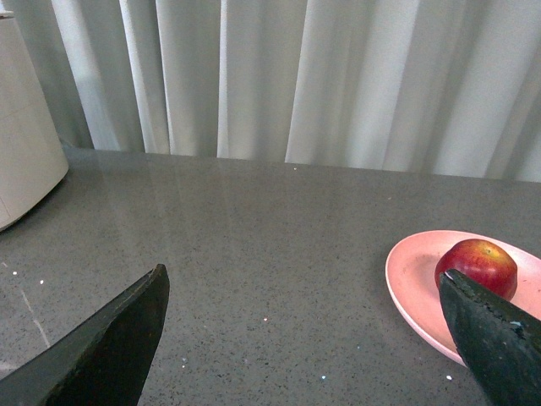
Prompt: Facing the lens head-on, would the apple be off to your left or right? Answer in JSON.
Response: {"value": "left"}

Prompt: To keep a napkin apart from the apple, which side of the photo, right or left, should it be placed on? Answer in JSON.
Response: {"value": "left"}

Prompt: To slide the plate at x=414, y=257 away from the centre of the photo, which side of it should you push on, right or left? Answer in JSON.
Response: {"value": "left"}

